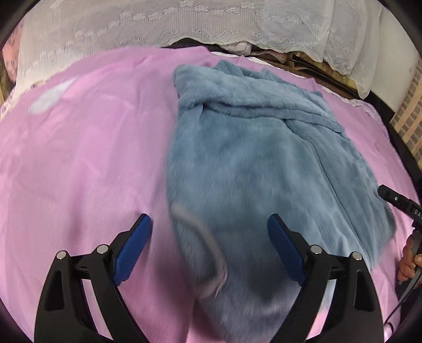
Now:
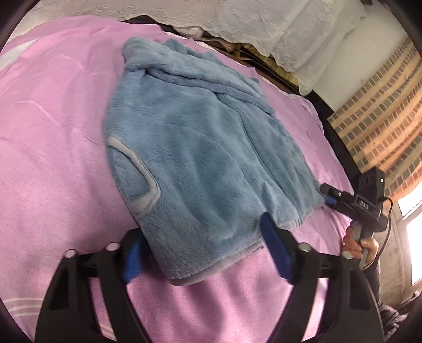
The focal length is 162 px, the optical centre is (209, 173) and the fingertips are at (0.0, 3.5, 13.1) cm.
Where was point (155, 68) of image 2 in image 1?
[213, 101]
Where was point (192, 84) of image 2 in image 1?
[257, 114]
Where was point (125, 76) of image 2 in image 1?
[181, 117]
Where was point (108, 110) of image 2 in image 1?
[167, 165]
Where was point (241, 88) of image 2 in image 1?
[309, 109]
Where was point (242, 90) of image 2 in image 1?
[310, 112]
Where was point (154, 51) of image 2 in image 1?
[208, 80]
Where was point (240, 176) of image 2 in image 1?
[318, 238]
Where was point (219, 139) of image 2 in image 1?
[295, 193]
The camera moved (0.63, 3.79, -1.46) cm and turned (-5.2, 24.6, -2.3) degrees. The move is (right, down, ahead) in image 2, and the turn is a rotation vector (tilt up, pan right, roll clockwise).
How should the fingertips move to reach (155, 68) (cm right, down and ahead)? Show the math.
Match in image 1: (213, 101)
Lens distortion: too large to triangulate
Estimated depth ≈ 17.9 cm
Right of the camera ≈ -7.4 cm
Down from the camera ≈ -14.4 cm
From the fingertips = (right, down, depth) - fingertips = (-7.4, -14.4, 17.9) - (0.0, 3.5, 13.1) = (-7.4, -17.9, 4.8) cm
Would the fingertips close on that exact spot? no
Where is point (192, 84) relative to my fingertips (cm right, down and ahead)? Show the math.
Match in image 1: (257, 114)
Lens distortion: too large to triangulate
Estimated depth ≈ 21.6 cm
Right of the camera ≈ -2.6 cm
Down from the camera ≈ -13.3 cm
From the fingertips = (right, down, depth) - fingertips = (-2.6, -13.3, 21.6) - (0.0, 3.5, 13.1) = (-2.6, -16.8, 8.5) cm
Would the fingertips close on that exact spot? no
